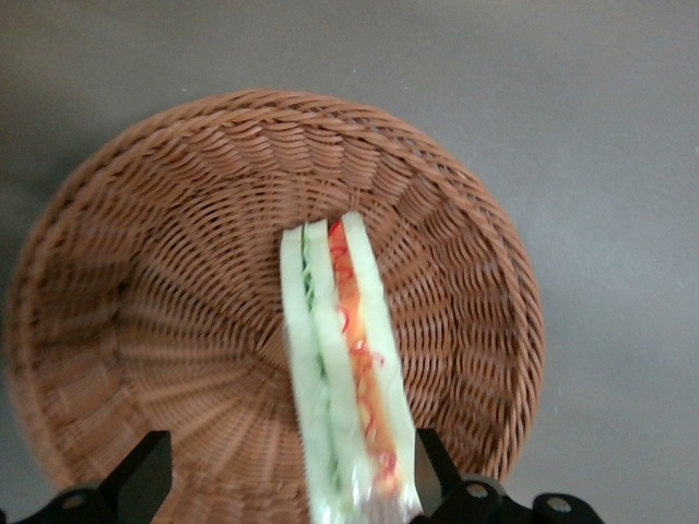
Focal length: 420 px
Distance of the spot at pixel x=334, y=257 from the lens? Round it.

22 cm

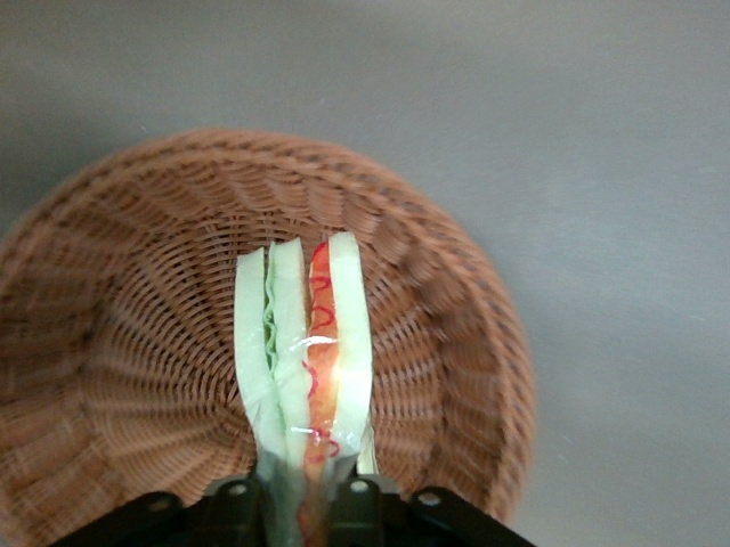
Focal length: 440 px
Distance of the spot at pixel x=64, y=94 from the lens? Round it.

25 cm

